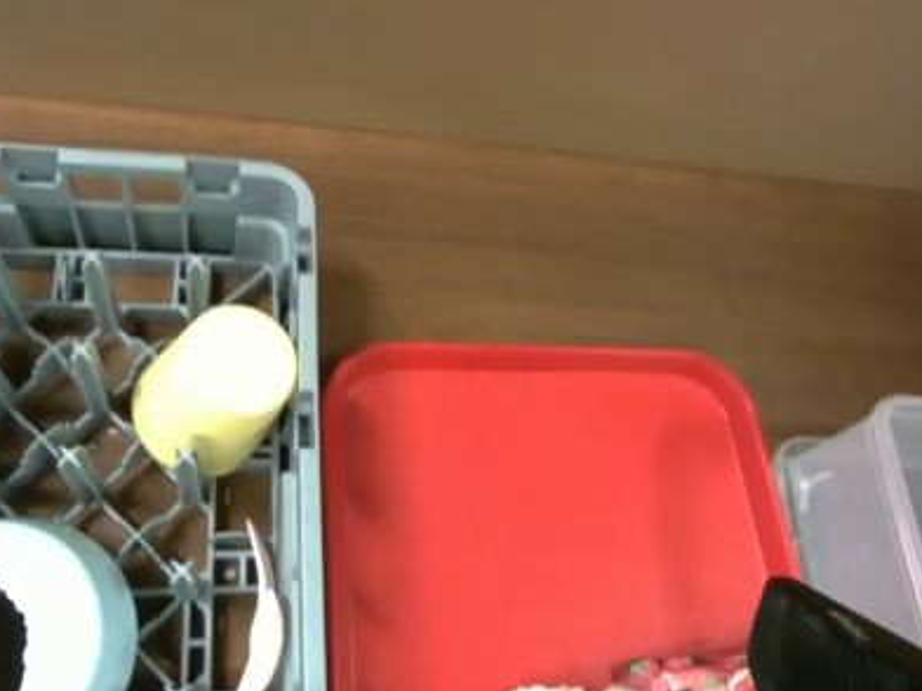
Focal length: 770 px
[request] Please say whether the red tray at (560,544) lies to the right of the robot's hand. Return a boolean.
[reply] true
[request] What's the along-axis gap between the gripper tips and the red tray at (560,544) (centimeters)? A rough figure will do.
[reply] 30
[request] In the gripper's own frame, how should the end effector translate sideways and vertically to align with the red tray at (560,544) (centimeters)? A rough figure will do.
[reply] right 11, down 24
